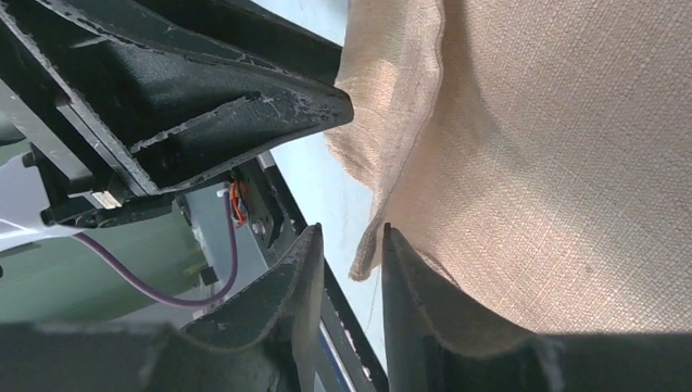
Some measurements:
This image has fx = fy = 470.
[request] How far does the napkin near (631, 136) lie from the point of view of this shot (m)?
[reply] 0.111
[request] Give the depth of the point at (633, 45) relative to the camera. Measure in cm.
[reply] 10.4
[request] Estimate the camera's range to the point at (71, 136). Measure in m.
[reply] 0.161
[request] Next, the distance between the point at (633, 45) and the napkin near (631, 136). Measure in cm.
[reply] 2.2
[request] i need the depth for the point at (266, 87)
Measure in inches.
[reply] 6.4
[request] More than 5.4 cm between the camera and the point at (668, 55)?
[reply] yes
